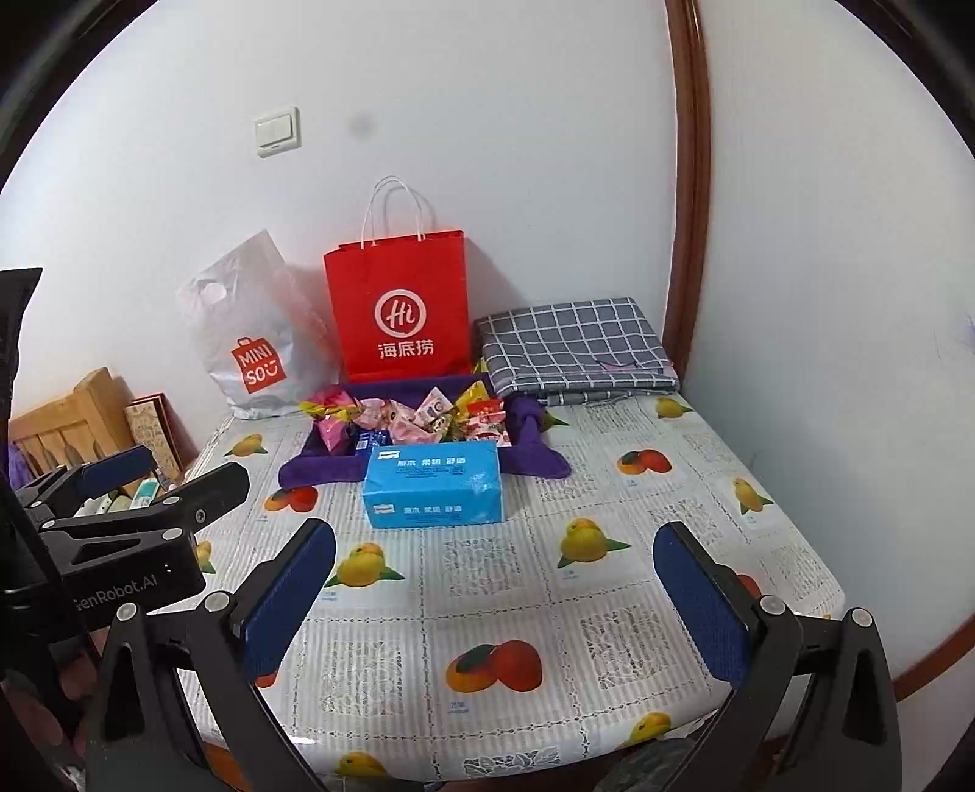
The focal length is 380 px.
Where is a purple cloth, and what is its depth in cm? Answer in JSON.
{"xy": [529, 457], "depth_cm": 48.3}
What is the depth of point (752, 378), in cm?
59.2
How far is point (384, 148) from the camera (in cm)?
51.9
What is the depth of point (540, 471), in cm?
48.5
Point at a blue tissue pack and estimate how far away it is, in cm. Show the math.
Position in the image: (434, 485)
Edge pixels: (363, 488), (500, 481)
Size in pixels = sqrt((500 - 363)^2 + (488 - 481)^2) = 137 px
Real size: about 15.2 cm
Depth = focal length * real size / size in pixels = 380 * 15.2 / 137 = 42.2 cm
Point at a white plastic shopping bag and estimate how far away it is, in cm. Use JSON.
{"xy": [262, 342], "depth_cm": 53.3}
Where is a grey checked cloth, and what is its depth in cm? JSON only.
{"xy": [590, 350], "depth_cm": 68.7}
